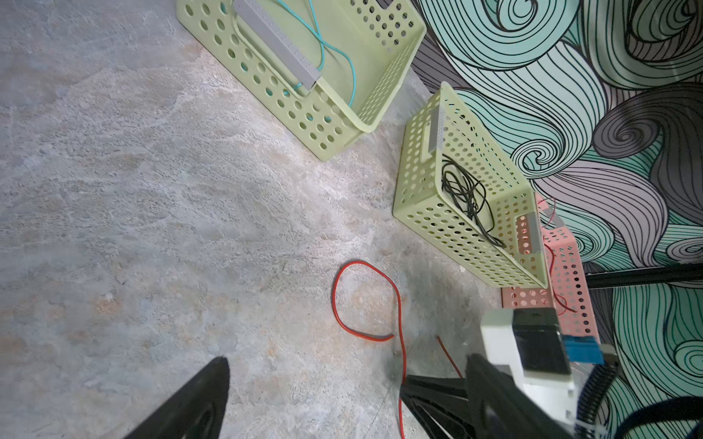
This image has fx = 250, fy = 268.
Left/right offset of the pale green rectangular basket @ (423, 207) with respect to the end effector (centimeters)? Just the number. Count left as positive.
-9.6
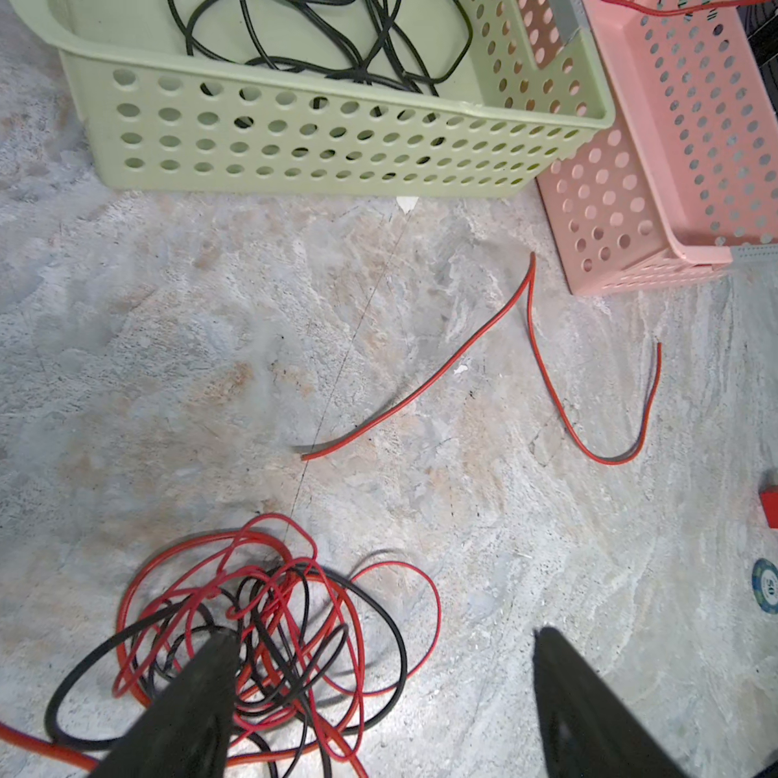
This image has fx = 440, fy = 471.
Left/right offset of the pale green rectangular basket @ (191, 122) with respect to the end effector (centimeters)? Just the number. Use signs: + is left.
8.0
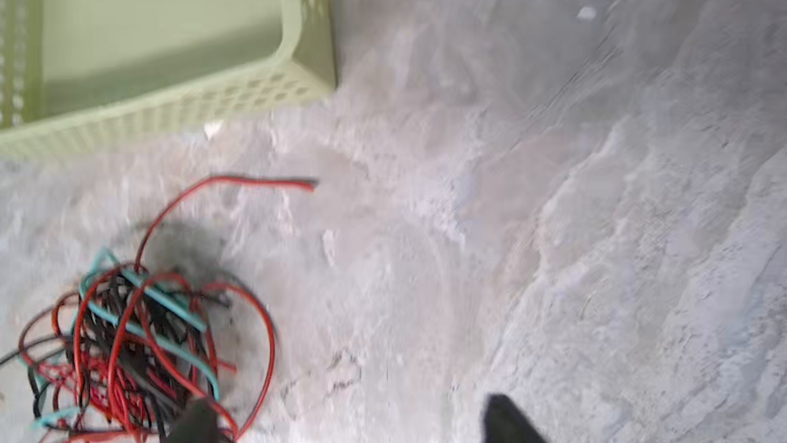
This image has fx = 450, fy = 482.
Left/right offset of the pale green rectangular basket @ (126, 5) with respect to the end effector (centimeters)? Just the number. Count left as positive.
18.0
